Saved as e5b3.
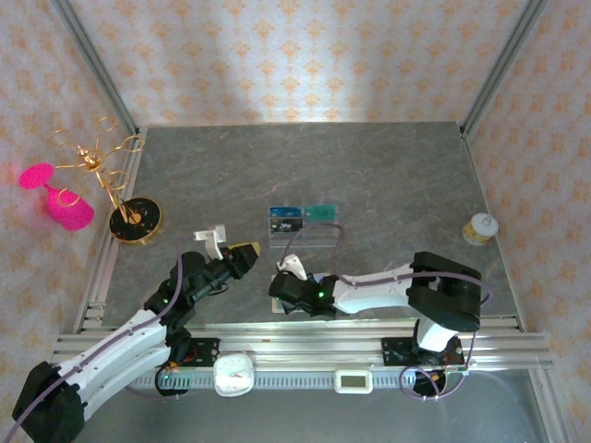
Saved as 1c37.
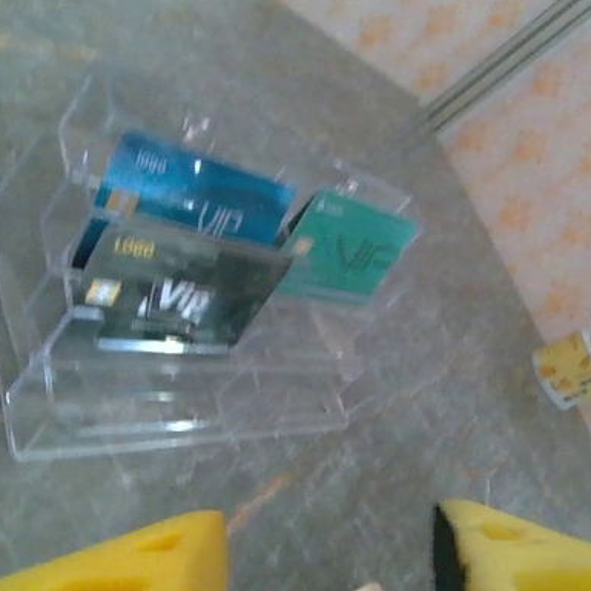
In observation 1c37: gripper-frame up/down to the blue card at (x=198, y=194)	1.2 centimetres up
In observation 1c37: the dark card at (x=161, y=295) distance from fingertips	15.4 centimetres
